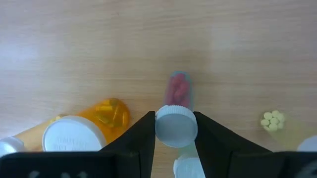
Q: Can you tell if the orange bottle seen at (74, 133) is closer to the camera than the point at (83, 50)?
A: Yes
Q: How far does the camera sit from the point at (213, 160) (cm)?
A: 7 cm
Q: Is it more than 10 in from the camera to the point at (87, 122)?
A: No
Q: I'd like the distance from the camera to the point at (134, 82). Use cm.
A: 16 cm
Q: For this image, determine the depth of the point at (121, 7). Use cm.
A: 15 cm
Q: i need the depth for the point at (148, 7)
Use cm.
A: 14 cm
